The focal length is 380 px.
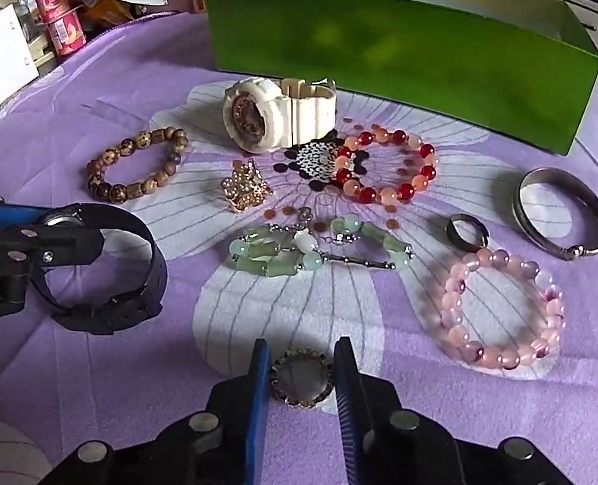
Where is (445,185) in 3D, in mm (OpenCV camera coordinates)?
(76, -30, 184)

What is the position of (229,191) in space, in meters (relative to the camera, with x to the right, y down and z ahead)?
(-0.033, -0.024, 0.178)

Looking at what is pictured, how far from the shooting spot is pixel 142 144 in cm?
22.0

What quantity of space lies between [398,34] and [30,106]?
0.363m

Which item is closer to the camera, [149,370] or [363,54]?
[149,370]

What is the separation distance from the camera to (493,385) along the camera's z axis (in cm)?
11.6

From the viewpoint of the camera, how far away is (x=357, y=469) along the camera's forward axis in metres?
0.064

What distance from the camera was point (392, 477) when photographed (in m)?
0.062

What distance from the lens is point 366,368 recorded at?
0.126 metres

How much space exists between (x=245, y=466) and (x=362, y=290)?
0.096 metres

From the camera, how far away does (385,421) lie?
2.83 inches

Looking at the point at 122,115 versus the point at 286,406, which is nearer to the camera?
the point at 286,406

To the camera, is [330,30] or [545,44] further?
[330,30]

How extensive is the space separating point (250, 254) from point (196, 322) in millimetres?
37

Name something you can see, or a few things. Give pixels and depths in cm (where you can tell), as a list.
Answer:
- green box (403, 52): 20.8 cm
- wooden bead bracelet (137, 164)
- small round ring (300, 378)

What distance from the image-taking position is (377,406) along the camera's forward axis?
0.078 m

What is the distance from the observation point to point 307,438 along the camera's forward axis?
111mm

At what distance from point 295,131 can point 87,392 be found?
0.515ft
